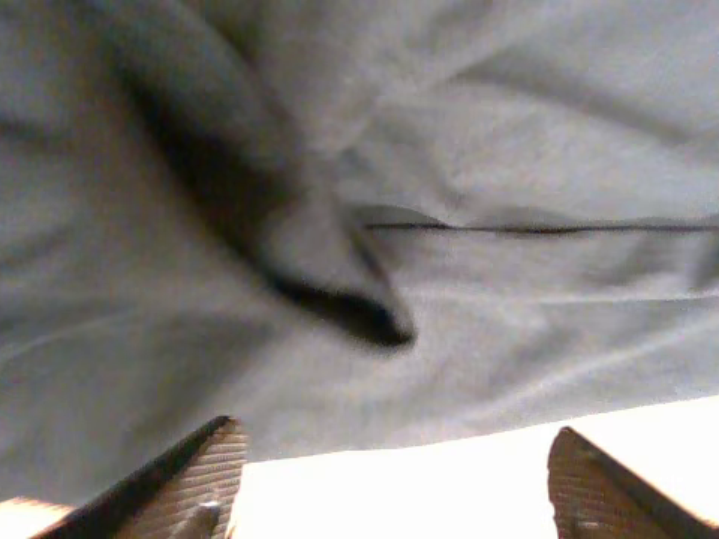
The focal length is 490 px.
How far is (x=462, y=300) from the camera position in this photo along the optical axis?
0.232 meters

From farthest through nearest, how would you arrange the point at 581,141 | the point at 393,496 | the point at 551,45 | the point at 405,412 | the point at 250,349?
the point at 393,496 → the point at 405,412 → the point at 250,349 → the point at 581,141 → the point at 551,45

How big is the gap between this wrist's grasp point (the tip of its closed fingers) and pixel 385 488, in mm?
218

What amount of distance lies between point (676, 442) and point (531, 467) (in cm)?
11.1

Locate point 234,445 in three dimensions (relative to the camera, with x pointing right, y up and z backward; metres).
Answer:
(-0.023, -0.033, -0.093)

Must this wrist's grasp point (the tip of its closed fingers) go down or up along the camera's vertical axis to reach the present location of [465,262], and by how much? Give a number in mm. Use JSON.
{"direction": "up", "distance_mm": 37}

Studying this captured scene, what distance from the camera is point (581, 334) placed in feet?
0.794

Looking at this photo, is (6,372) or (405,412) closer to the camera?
(6,372)

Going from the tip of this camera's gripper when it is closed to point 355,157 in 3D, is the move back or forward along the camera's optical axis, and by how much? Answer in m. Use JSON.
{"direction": "forward", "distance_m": 0.101}

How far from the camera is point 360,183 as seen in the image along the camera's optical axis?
201 millimetres

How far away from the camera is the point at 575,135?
205mm

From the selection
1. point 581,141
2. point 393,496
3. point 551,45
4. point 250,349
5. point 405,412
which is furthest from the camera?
point 393,496

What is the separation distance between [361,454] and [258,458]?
0.183 feet

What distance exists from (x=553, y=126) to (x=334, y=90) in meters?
0.094

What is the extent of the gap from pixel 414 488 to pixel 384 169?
7.89 inches

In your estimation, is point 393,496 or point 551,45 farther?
point 393,496

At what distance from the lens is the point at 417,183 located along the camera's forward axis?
8.06 inches

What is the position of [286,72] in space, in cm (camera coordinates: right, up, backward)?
(-2.6, 7.1, -17.7)

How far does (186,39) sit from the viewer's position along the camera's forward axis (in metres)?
0.157

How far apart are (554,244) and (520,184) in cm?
3.3

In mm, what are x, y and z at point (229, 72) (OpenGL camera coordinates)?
(-42, 65, -164)

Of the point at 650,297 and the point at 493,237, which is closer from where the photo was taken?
the point at 493,237

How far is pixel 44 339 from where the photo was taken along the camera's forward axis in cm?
21.1

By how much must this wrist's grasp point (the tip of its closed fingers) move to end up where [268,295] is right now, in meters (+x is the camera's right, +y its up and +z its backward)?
(-0.045, 0.023, -0.117)

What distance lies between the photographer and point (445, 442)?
281 millimetres

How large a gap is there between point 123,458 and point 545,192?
0.784ft

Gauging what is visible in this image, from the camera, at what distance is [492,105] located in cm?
19.3
